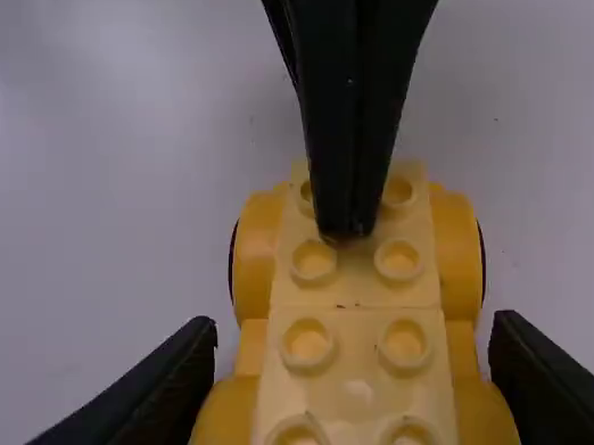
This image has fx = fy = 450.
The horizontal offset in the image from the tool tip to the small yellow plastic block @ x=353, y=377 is 0.1 cm left.
